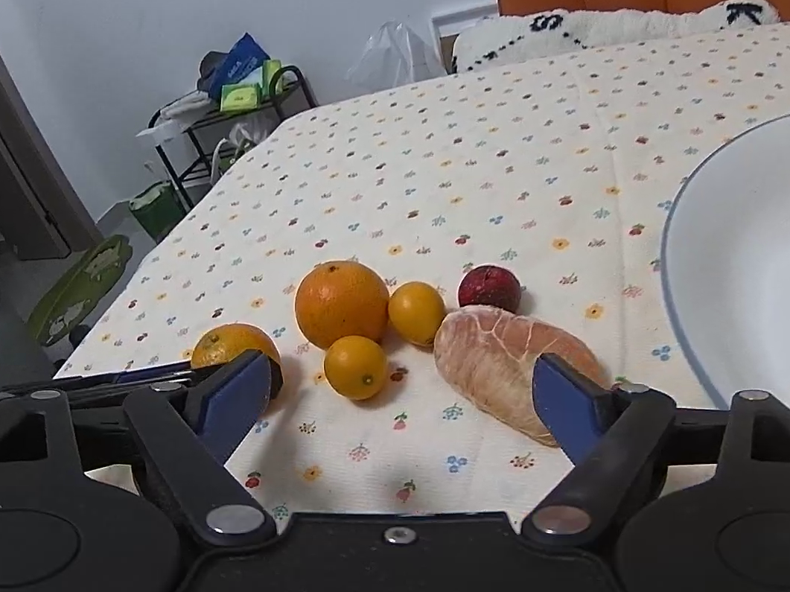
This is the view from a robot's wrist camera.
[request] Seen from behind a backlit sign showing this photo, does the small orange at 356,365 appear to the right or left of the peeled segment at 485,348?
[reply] right
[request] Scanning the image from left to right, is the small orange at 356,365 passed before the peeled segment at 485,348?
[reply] yes
